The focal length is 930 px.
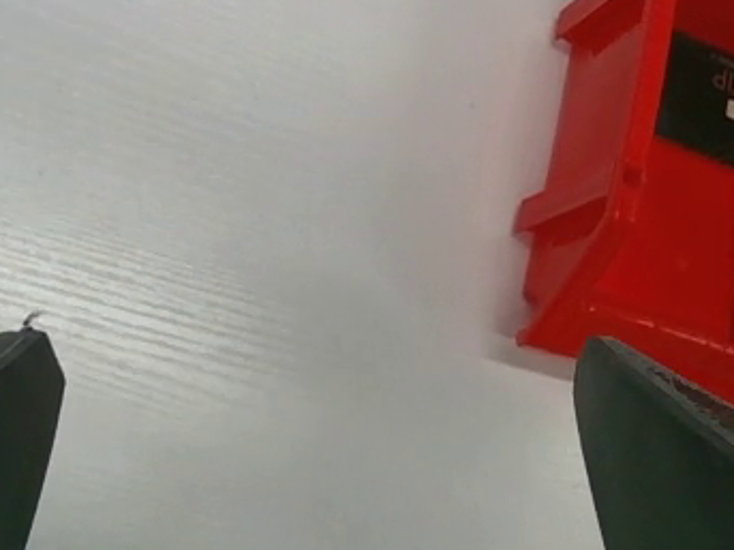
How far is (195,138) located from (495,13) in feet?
0.47

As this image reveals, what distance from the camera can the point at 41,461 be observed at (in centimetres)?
14.4

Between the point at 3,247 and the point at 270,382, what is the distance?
0.11 meters

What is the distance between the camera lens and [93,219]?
32.9 cm

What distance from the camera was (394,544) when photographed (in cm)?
34.7

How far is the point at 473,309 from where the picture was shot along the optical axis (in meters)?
0.37

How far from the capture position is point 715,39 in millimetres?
421

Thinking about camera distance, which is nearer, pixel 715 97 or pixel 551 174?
pixel 551 174

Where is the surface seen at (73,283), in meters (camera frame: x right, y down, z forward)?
(-0.103, 0.003, 0.323)

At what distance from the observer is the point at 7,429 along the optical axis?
0.417 ft

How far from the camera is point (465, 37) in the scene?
1.280 ft

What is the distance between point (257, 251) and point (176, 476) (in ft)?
0.28

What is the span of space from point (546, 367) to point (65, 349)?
0.613 ft

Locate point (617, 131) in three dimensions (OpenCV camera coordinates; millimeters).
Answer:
(89, -52, 334)

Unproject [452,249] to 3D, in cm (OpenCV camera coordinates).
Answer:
(3.4, -1.0, 37.3)

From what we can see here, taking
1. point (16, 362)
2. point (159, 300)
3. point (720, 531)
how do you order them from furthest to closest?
point (159, 300), point (16, 362), point (720, 531)

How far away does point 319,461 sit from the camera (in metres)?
0.34

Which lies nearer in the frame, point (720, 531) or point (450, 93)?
point (720, 531)

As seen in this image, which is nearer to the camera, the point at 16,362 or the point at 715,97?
the point at 16,362

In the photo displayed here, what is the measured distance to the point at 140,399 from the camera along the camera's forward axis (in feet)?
1.07

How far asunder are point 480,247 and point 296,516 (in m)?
0.13

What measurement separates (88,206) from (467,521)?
18.4 centimetres

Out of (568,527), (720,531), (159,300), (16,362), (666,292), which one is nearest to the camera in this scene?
(720,531)
